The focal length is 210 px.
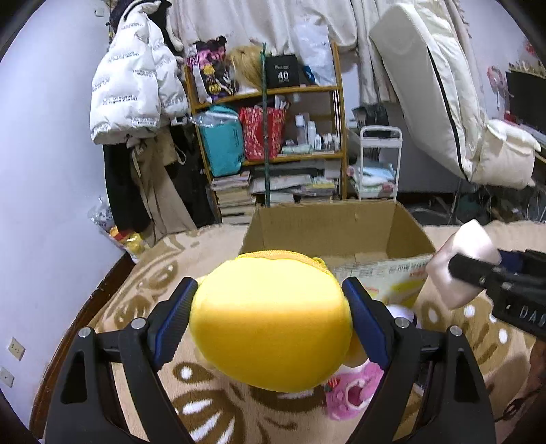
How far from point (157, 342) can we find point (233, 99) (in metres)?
0.985

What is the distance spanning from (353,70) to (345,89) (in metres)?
0.133

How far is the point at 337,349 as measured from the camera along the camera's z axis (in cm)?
8.1

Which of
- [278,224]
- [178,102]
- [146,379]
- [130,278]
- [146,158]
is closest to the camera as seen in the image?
[146,379]

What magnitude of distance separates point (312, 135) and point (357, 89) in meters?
0.430

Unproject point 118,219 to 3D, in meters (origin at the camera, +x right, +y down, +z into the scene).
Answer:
(-0.737, -0.017, 0.834)

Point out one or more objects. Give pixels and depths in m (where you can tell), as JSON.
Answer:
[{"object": "white trolley", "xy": [379, 161], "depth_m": 0.997}, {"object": "cluttered wooden shelf", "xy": [273, 137], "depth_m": 0.900}, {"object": "round yellow plush pouch", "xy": [270, 321], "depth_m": 0.088}, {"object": "white-haired doll", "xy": [403, 313]}, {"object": "open cardboard box", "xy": [328, 222], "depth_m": 0.342}]

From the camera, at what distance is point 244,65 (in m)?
0.754

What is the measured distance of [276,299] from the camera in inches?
3.68

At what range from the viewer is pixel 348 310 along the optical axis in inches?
3.55

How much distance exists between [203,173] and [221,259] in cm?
78.9

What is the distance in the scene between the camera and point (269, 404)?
0.585 ft

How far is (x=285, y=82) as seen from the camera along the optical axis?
2.549 feet

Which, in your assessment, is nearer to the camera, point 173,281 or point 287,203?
point 173,281

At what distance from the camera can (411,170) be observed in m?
1.143

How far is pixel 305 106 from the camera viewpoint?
105.0 centimetres

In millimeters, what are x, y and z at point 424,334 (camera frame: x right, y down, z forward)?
(60, 44, 57)

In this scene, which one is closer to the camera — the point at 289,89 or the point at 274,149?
the point at 289,89
